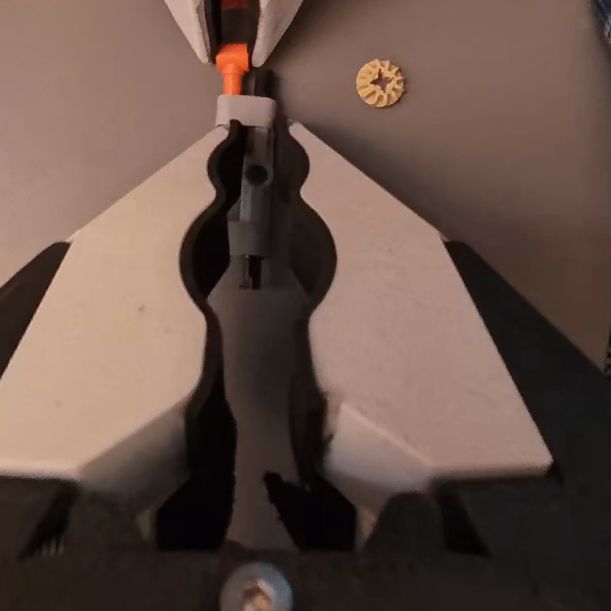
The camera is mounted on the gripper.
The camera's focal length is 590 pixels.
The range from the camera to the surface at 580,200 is 16.4 centimeters.
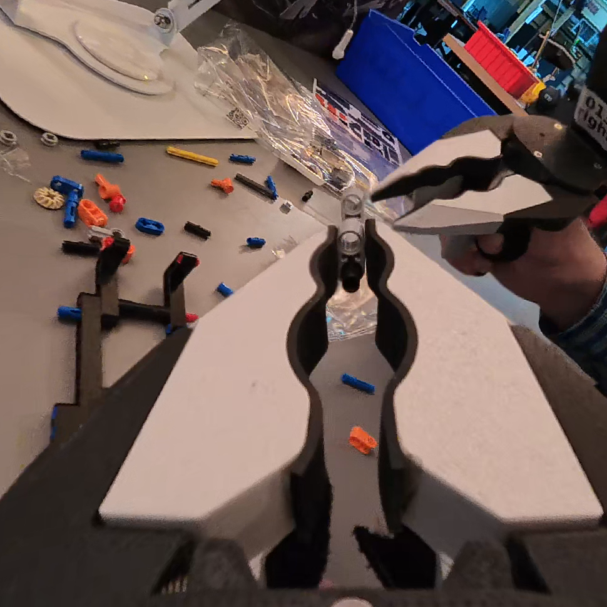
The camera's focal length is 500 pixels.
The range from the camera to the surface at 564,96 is 173.5 centimeters.
